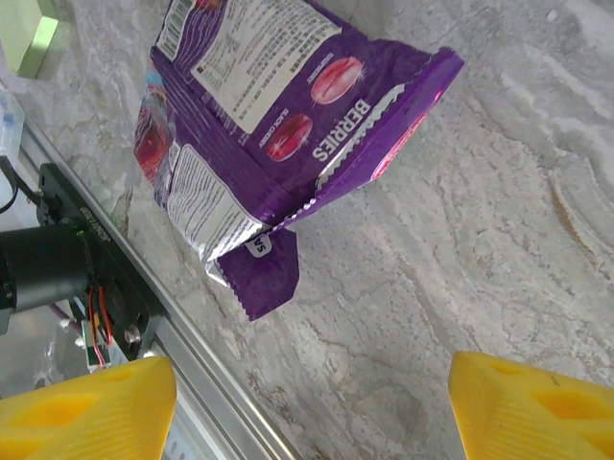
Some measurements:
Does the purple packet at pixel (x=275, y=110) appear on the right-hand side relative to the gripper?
No.
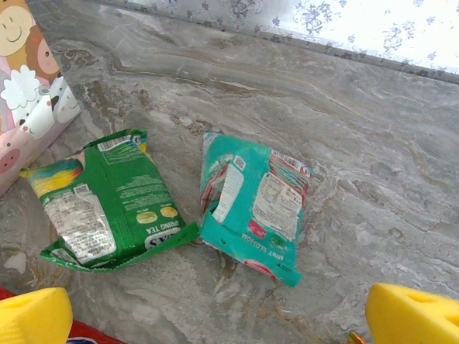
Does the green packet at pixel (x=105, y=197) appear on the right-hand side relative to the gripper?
No.
